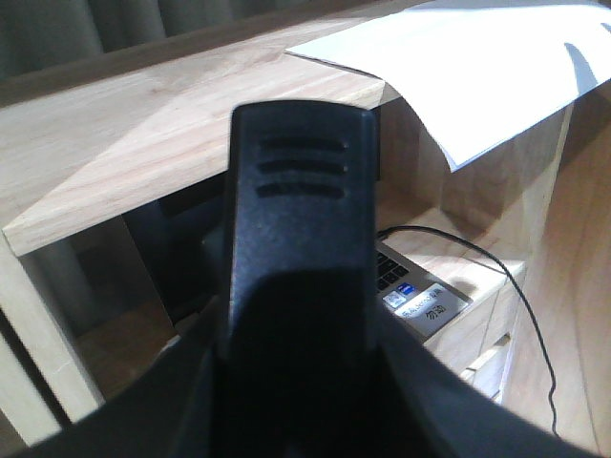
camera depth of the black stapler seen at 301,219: 94 millimeters
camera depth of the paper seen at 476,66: 373 millimeters
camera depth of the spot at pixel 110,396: 529 millimeters
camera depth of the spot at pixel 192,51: 461 millimeters
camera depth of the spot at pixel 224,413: 91 millimeters
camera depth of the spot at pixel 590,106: 537 millimeters
